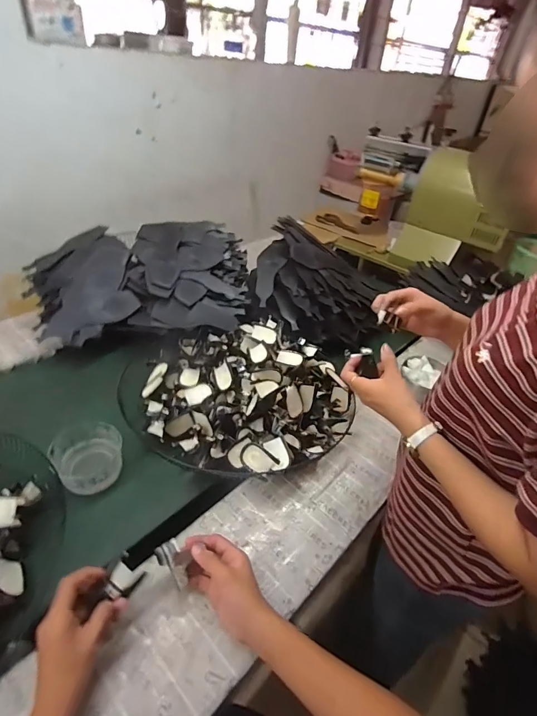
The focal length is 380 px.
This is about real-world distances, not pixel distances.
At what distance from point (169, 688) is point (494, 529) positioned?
0.428 m

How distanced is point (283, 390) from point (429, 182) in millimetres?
1151

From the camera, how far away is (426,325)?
59.9 centimetres

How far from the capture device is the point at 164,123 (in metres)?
1.968

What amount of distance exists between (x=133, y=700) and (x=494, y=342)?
594 millimetres

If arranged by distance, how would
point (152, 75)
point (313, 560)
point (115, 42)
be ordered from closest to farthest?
point (313, 560) → point (115, 42) → point (152, 75)

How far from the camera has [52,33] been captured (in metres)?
1.462

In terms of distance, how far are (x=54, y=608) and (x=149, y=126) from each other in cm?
212.4

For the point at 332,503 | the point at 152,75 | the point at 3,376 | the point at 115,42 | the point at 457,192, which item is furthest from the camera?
the point at 152,75

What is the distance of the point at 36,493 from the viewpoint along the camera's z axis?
0.627 m

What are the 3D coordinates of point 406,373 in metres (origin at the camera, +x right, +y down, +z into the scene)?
(0.321, 0.037, 0.882)

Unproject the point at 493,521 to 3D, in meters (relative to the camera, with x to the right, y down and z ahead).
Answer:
(0.255, 0.186, 0.430)

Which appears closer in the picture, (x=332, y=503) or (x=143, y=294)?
(x=332, y=503)

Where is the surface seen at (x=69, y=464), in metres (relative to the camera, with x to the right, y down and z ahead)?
(-0.357, 0.192, 0.683)

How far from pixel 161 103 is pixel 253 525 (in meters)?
2.044

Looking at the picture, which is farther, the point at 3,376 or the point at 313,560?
the point at 3,376

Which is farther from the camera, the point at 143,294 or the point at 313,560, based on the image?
the point at 143,294

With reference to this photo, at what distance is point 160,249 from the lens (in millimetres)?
993

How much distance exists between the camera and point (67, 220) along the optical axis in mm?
1899

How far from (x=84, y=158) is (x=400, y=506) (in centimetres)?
196.8

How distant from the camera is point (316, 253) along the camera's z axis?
43.71 inches

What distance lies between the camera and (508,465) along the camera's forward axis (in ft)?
1.424

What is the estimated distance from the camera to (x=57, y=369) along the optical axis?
3.084 ft
